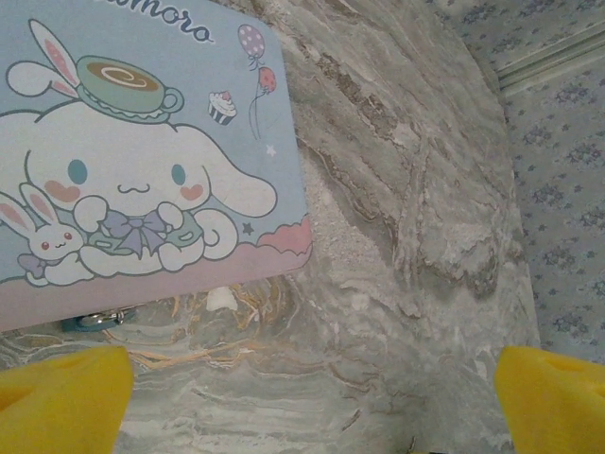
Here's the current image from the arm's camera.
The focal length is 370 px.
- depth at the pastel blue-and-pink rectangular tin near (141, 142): 5 inches
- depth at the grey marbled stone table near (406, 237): 15 inches
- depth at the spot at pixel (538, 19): 24 inches
